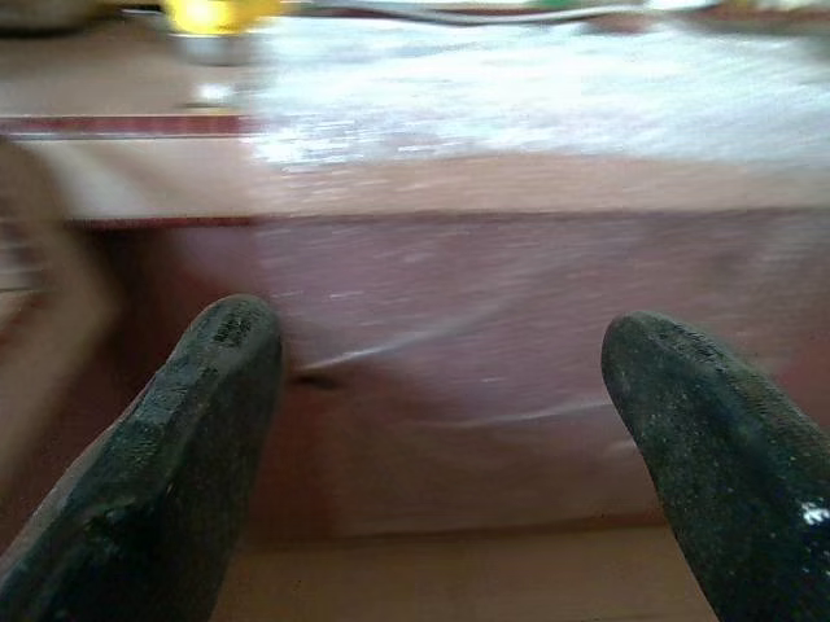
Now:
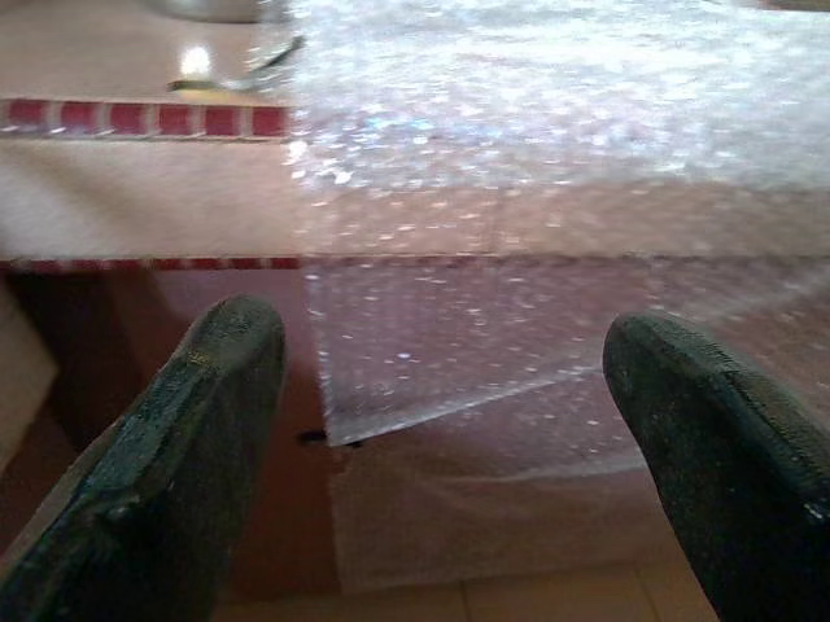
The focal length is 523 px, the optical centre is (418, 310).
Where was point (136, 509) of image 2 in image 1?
on the gripper
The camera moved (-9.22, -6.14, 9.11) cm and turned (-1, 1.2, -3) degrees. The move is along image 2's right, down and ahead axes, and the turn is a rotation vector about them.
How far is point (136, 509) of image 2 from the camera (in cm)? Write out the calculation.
Same point in image 1: it moves with the camera, so can't triangulate
Depth by eye ≈ 5.4 cm
